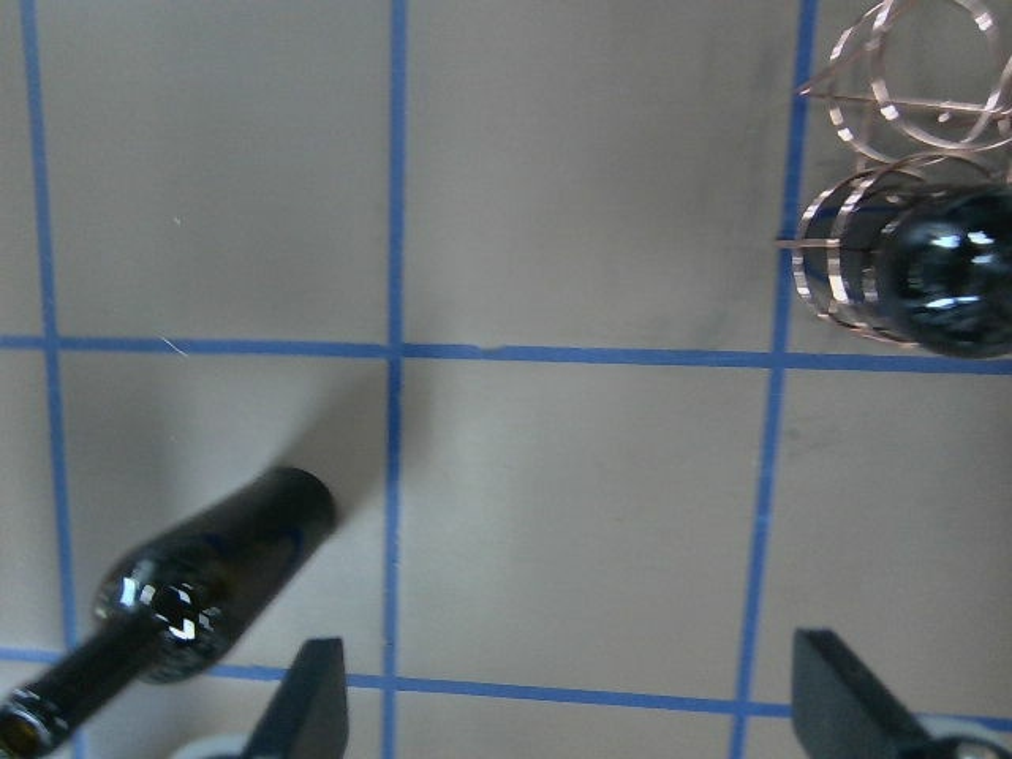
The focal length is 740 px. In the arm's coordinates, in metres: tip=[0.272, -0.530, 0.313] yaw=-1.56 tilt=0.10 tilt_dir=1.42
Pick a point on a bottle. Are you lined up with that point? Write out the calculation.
Bottle: at (177, 601)
Where the gripper would land: (575, 420)
Offset right in the picture ~ -0.183 m
Offset up in the picture ~ -0.059 m
Picture right, in the arm's axes = (cos(yaw), sin(yaw)) = (cos(-1.56), sin(-1.56)) = (0.011, -1.000)
Picture up, in the arm's axes = (-sin(yaw), cos(yaw)) = (1.000, 0.011)
Move = offset right * picture right + offset up * picture up = -0.183 * (0.011, -1.000) + (-0.059) * (1.000, 0.011) = (-0.061, 0.182) m
Target = tip + move = (0.272, -0.530) + (-0.061, 0.182) = (0.211, -0.348) m
Distance to move = sqrt((-0.061)**2 + 0.182**2) = 0.192 m
Lined up (within 0.02 m)? 0.192 >= 0.02, so no
